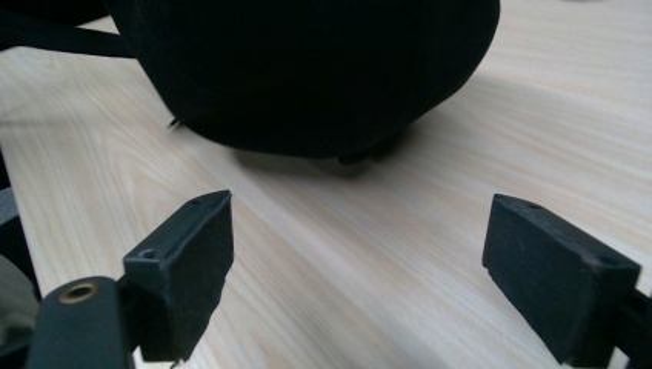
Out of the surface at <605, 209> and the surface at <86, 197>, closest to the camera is the surface at <605, 209>.
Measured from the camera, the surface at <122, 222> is 201 mm away.
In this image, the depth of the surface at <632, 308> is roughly 62 mm.
